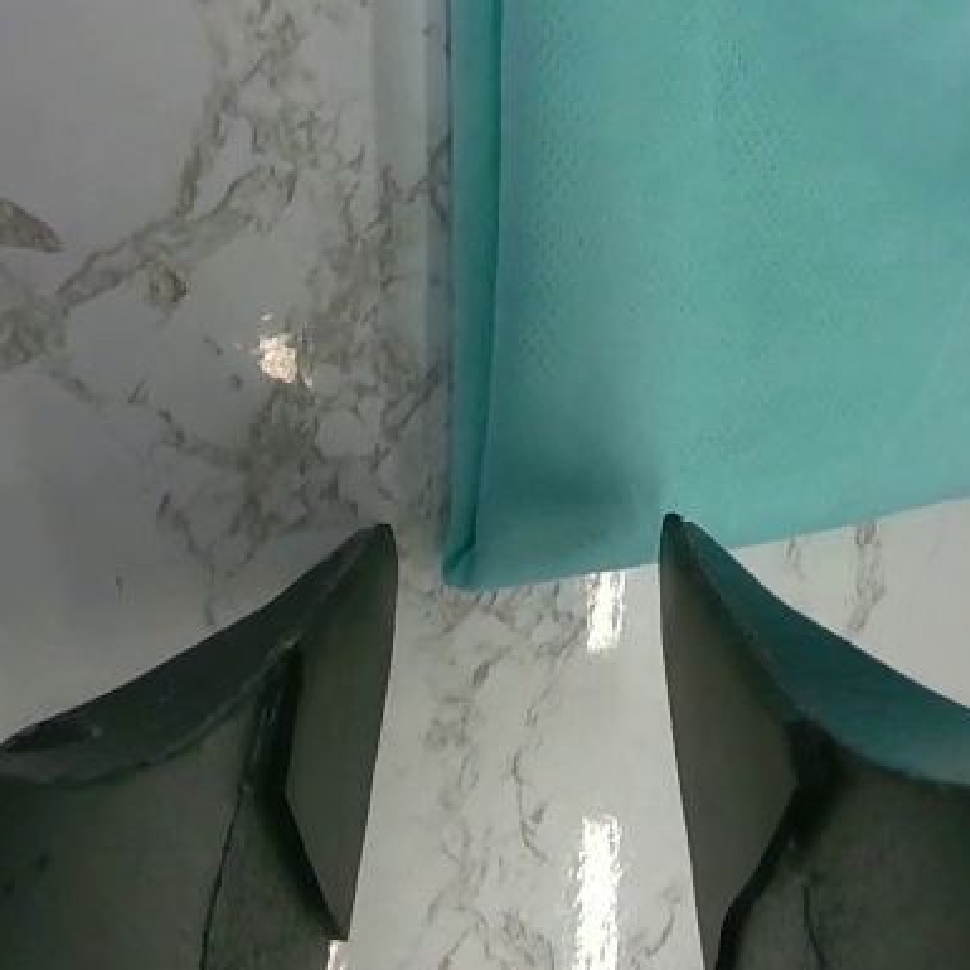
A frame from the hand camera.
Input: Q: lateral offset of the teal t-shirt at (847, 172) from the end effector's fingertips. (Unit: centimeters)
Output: 5.5 cm to the right
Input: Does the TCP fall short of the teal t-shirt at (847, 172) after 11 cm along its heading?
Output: no
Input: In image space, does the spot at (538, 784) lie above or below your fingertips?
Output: below
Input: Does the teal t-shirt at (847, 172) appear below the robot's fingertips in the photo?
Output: no
